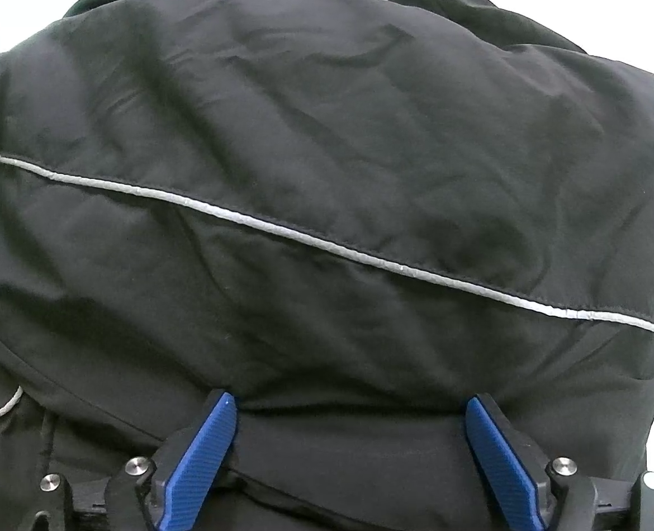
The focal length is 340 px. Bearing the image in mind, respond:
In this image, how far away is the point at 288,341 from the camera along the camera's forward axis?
0.11 metres

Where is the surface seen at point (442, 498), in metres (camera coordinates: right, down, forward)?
(0.038, 0.076, 0.090)

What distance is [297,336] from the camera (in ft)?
0.36

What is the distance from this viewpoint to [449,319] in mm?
107

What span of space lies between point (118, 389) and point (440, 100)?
16.2cm

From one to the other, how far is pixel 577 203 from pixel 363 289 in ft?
0.30

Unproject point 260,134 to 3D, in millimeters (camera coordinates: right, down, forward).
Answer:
(-23, -45, 109)

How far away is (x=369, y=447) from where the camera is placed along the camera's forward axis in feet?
0.35

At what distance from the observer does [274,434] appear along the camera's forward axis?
0.365 ft

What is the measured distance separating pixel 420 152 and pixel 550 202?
0.05 metres

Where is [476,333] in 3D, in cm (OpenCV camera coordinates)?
(5.0, 2.2, 10.6)

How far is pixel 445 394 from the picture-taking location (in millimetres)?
109

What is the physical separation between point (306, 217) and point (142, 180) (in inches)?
2.55

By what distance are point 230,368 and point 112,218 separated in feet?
0.24

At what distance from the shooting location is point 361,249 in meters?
0.11

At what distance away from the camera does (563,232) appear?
0.11m

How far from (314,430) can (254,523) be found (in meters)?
0.04

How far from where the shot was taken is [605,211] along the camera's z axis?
10.5 cm
